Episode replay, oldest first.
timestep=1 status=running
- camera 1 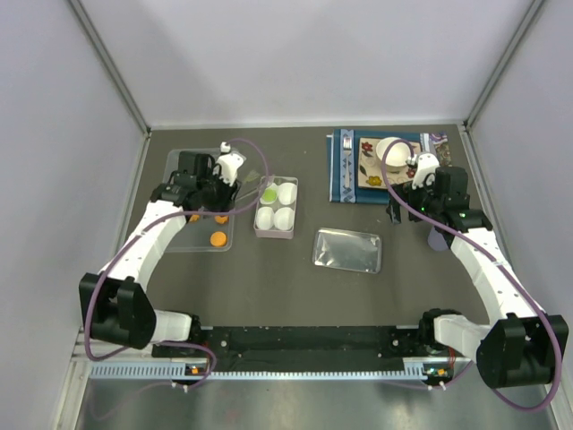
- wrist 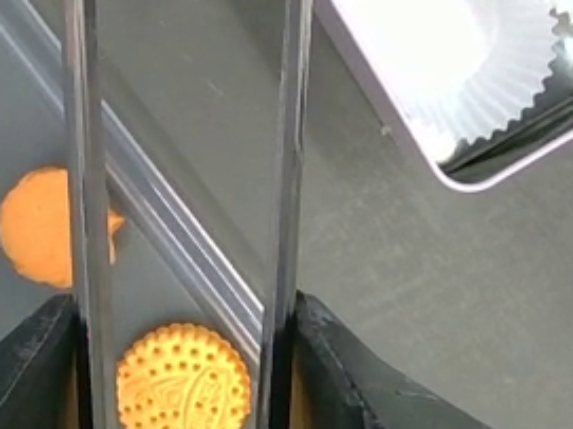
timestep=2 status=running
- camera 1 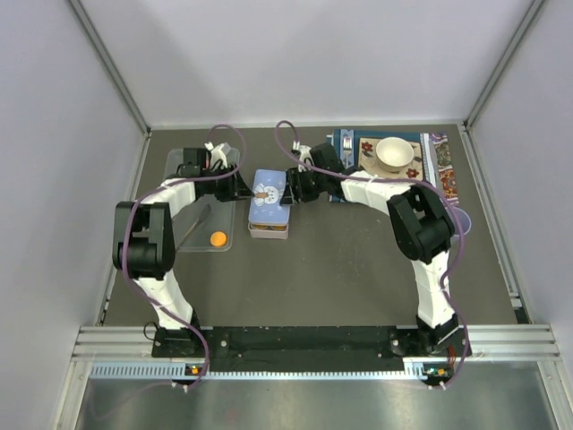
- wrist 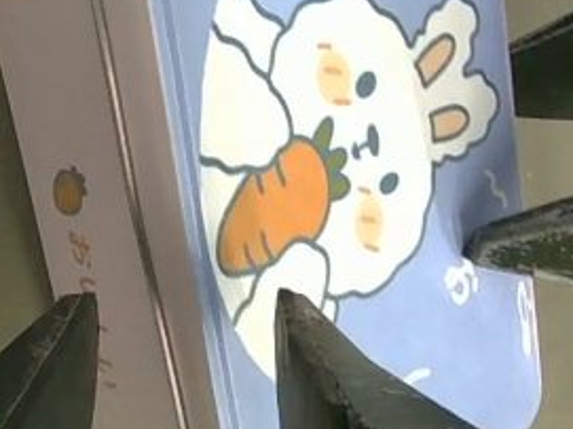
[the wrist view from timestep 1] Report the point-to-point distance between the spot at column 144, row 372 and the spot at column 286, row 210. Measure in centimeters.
7.4 cm
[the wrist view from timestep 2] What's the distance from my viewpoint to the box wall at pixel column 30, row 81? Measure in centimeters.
16.7 cm
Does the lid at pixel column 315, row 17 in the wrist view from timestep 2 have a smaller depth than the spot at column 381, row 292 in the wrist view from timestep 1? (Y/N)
Y
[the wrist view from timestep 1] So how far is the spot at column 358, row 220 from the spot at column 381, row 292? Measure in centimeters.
2.6 cm
